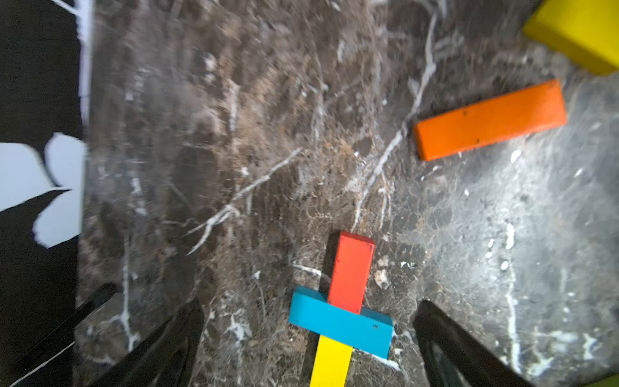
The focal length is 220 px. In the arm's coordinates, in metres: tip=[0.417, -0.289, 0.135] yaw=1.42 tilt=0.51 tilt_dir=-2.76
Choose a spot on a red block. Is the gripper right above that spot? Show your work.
Red block: at (355, 247)
Spot straight below the gripper: (336, 240)
Error right in the picture ~ 0.018 m
Error up in the picture ~ -0.001 m
Picture right, in the arm's axes = (cos(yaw), sin(yaw)) = (cos(1.42), sin(1.42)) = (0.150, 0.989)
Picture up, in the arm's axes = (-sin(yaw), cos(yaw)) = (-0.989, 0.150)
Move = error right * picture right + error up * picture up = 0.018 * (0.150, 0.989) + (-0.001) * (-0.989, 0.150) = (0.004, 0.018) m
Goal = tip + move = (0.417, -0.289) + (0.004, 0.018) = (0.421, -0.271) m
Length of the move = sqrt(0.004**2 + 0.018**2) = 0.018 m
Lined up (within 0.02 m)? 0.018 < 0.02, so yes
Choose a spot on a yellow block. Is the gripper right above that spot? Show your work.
Yellow block: at (332, 362)
Spot straight below the gripper: (336, 240)
Error right in the picture ~ -0.002 m
Error up in the picture ~ -0.102 m
Picture right, in the arm's axes = (cos(yaw), sin(yaw)) = (cos(1.42), sin(1.42)) = (0.150, 0.989)
Picture up, in the arm's axes = (-sin(yaw), cos(yaw)) = (-0.989, 0.150)
Move = error right * picture right + error up * picture up = -0.002 * (0.150, 0.989) + (-0.102) * (-0.989, 0.150) = (0.101, -0.017) m
Goal = tip + move = (0.417, -0.289) + (0.101, -0.017) = (0.518, -0.306) m
Length of the move = sqrt(0.101**2 + (-0.017)**2) = 0.102 m
Lined up (within 0.02 m)? 0.102 >= 0.02, so no
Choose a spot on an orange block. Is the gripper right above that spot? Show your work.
Orange block: at (529, 110)
Spot straight below the gripper: (336, 240)
Error right in the picture ~ 0.135 m
Error up in the picture ~ 0.097 m
Picture right, in the arm's axes = (cos(yaw), sin(yaw)) = (cos(1.42), sin(1.42)) = (0.150, 0.989)
Picture up, in the arm's axes = (-sin(yaw), cos(yaw)) = (-0.989, 0.150)
Move = error right * picture right + error up * picture up = 0.135 * (0.150, 0.989) + 0.097 * (-0.989, 0.150) = (-0.076, 0.148) m
Goal = tip + move = (0.417, -0.289) + (-0.076, 0.148) = (0.341, -0.141) m
Length of the move = sqrt((-0.076)**2 + 0.148**2) = 0.166 m
Lined up (within 0.02 m)? 0.166 >= 0.02, so no
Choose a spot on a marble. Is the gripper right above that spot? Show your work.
Marble: at (256, 105)
Spot straight below the gripper: (336, 240)
Error right in the picture ~ -0.077 m
Error up in the picture ~ 0.121 m
Picture right, in the arm's axes = (cos(yaw), sin(yaw)) = (cos(1.42), sin(1.42)) = (0.150, 0.989)
Picture up, in the arm's axes = (-sin(yaw), cos(yaw)) = (-0.989, 0.150)
Move = error right * picture right + error up * picture up = -0.077 * (0.150, 0.989) + 0.121 * (-0.989, 0.150) = (-0.131, -0.058) m
Goal = tip + move = (0.417, -0.289) + (-0.131, -0.058) = (0.286, -0.347) m
Length of the move = sqrt((-0.131)**2 + (-0.058)**2) = 0.143 m
Lined up (within 0.02 m)? 0.143 >= 0.02, so no
